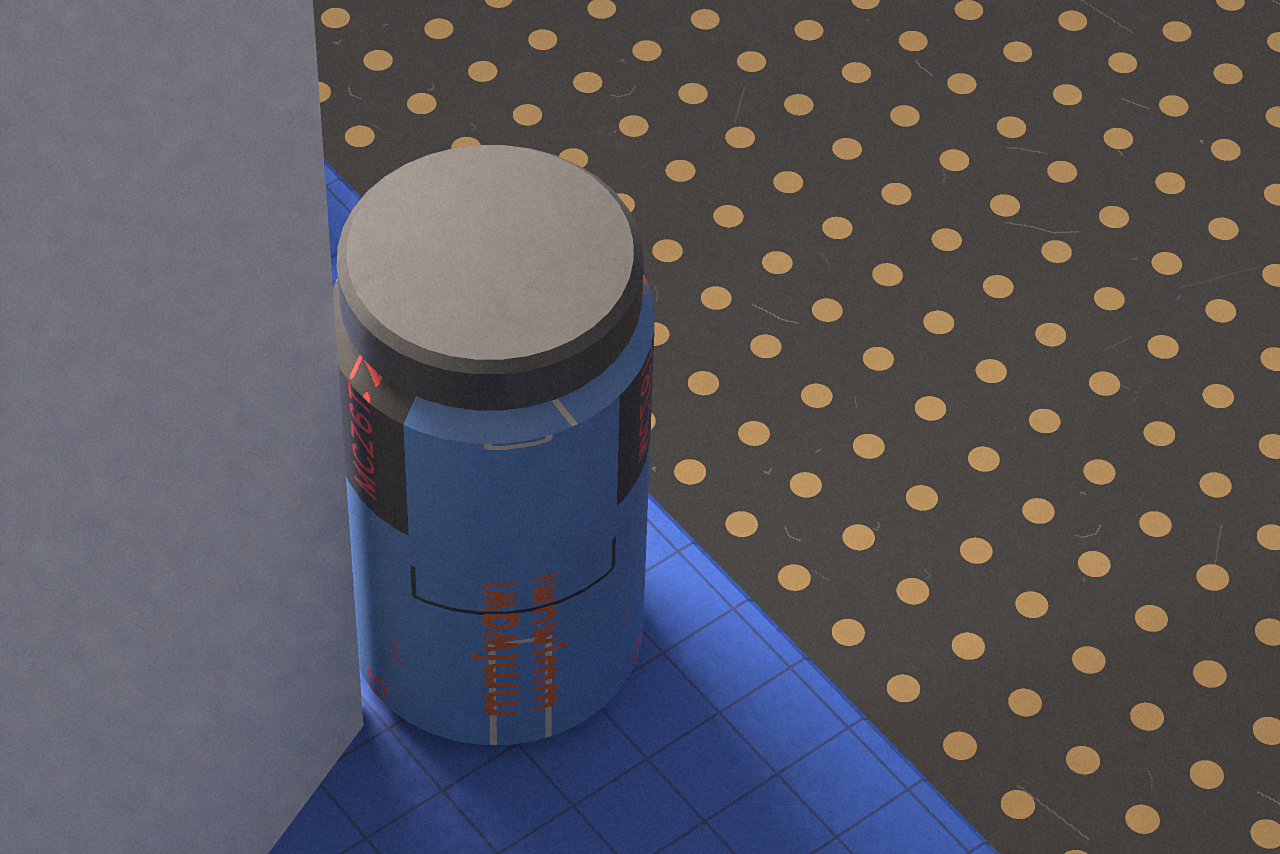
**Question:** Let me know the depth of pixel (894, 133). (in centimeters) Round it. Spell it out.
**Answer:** Two hundred three centimetres

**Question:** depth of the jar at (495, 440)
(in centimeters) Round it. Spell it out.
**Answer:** Sixty-nine centimetres

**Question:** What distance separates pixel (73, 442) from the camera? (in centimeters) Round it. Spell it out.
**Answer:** Sixty centimetres

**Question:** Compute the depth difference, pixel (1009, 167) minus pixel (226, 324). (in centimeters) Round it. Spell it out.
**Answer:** One hundred thirty-eight centimetres

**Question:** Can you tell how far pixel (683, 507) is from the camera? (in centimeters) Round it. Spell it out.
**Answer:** One hundred eighty-six centimetres

